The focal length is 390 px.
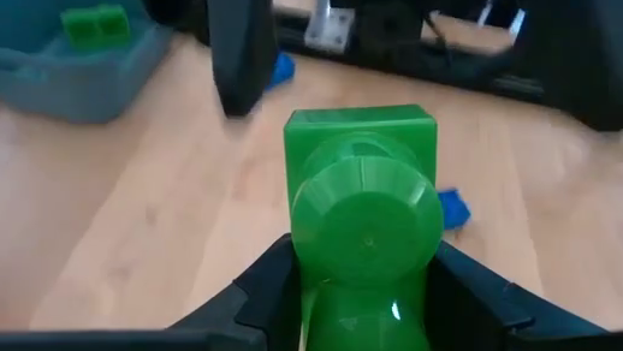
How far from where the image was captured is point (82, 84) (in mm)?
335

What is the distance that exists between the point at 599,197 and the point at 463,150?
0.483 feet

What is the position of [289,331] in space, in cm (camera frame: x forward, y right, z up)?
(7.9, -0.4, -3.2)

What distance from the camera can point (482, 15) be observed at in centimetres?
60.5

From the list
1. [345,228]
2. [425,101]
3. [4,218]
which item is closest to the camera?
[345,228]

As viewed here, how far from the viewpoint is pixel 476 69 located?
0.470 m

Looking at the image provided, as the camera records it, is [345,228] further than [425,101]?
No

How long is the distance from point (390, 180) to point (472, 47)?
0.542m

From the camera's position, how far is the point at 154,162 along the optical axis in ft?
1.171

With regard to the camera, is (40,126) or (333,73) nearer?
(40,126)

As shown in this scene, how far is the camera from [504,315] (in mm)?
61

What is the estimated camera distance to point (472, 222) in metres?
0.352

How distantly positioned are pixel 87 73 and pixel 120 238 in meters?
0.140

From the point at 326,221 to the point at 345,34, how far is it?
45.8 centimetres

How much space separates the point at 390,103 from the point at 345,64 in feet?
0.273

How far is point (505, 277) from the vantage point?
32.0 cm

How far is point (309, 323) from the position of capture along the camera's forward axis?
0.275ft

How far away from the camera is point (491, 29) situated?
1.897 ft

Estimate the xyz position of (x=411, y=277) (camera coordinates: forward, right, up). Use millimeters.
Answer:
(84, 22, -22)

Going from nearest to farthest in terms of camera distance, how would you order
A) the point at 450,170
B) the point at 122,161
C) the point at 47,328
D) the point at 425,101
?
the point at 47,328 → the point at 122,161 → the point at 450,170 → the point at 425,101

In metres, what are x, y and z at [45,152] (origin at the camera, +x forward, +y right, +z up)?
(0.351, -0.236, 0.021)

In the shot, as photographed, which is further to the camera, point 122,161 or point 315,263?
point 122,161

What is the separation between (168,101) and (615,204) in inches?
18.68
